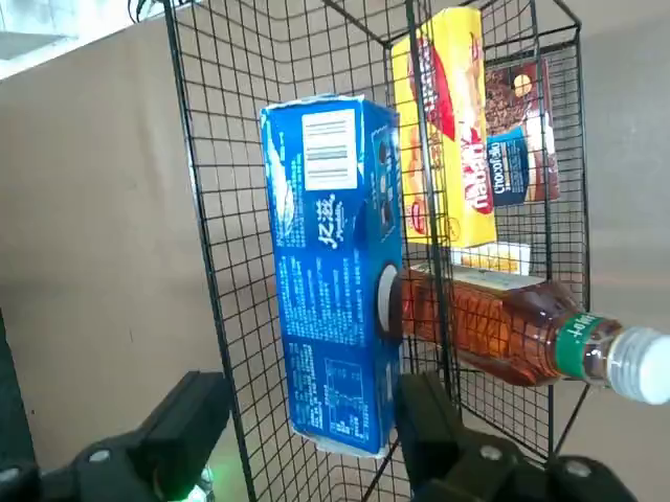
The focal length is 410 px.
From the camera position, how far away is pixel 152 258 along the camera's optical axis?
2.848ft

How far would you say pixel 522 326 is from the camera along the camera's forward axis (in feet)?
0.893

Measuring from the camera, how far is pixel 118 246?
910 mm

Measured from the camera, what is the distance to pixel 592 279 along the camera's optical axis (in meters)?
0.506

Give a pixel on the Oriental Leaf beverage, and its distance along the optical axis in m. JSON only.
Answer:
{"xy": [503, 329], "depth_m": 0.282}

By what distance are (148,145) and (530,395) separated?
814 millimetres

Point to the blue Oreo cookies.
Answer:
[335, 303]

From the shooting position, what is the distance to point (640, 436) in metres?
0.514

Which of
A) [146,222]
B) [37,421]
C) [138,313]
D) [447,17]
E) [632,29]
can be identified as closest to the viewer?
[447,17]

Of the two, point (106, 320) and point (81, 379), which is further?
point (81, 379)

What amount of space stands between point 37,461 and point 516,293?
1.634 meters

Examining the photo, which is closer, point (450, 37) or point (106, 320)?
point (450, 37)

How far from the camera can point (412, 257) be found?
59.5cm

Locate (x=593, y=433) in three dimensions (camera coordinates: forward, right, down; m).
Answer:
(0.538, 0.342, 0.240)

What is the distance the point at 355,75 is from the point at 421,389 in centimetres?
55.7

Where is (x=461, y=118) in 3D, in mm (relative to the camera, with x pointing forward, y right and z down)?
(331, 101, -112)

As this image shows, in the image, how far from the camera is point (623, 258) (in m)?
0.486

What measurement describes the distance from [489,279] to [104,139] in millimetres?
871

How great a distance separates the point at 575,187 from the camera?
494mm
